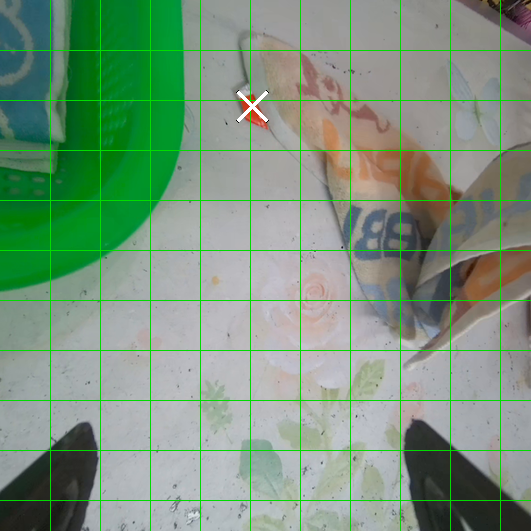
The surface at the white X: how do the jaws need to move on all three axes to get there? right by 0.3 centimetres, then up by 7.9 centimetres, then forward by 21.1 centimetres
